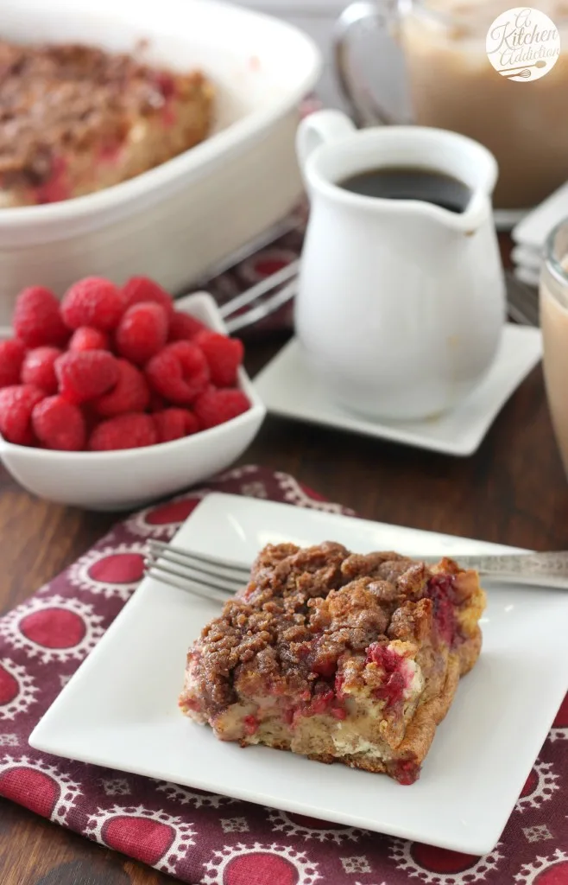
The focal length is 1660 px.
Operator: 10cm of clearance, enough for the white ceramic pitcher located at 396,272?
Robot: Yep
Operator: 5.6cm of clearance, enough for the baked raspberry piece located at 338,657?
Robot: Nope
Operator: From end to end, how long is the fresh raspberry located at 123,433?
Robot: Approximately 2.3cm
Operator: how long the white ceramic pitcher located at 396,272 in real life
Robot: Approximately 10.3cm
